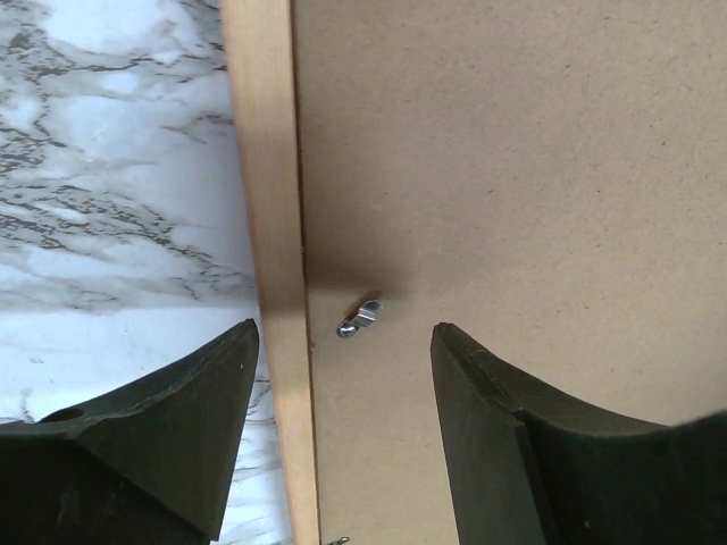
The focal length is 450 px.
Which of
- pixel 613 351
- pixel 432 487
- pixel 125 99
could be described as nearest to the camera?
pixel 125 99

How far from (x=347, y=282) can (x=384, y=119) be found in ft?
0.192

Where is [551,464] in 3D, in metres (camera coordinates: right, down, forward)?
(0.025, 0.025, 0.059)

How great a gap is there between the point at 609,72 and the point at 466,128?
1.83 inches

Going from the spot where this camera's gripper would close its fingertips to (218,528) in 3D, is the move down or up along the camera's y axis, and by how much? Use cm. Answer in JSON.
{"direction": "down", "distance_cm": 4.5}

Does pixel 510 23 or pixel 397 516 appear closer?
pixel 510 23

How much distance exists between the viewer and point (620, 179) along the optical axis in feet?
0.518

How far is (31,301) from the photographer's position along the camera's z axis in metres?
0.140

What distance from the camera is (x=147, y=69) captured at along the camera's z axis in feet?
0.360

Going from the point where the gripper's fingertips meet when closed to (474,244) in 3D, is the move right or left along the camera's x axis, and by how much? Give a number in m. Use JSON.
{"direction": "right", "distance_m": 0.046}

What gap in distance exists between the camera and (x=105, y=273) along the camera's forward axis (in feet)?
0.460

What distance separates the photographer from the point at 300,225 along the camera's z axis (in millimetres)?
137

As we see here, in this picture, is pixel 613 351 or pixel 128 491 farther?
pixel 613 351

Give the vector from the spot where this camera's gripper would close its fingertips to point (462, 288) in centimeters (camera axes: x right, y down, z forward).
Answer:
(4.4, -1.4, 2.5)

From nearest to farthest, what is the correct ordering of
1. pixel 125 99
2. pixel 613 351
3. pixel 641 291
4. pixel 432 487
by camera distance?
1. pixel 125 99
2. pixel 641 291
3. pixel 613 351
4. pixel 432 487

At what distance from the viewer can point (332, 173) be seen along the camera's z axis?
0.134 m

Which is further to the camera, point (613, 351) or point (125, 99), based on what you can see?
point (613, 351)

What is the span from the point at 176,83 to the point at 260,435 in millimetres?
157

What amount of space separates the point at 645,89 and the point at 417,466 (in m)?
0.205

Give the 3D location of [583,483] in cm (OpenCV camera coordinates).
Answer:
(2.6, 2.5, 5.4)

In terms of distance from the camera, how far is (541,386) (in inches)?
3.58

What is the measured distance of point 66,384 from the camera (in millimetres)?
164

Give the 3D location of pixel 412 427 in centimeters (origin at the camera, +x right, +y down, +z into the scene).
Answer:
(2.3, 7.5, 22.4)

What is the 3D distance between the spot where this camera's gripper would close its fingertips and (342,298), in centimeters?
1.9

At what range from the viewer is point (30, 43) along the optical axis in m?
0.101

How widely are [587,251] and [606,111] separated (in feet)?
0.183
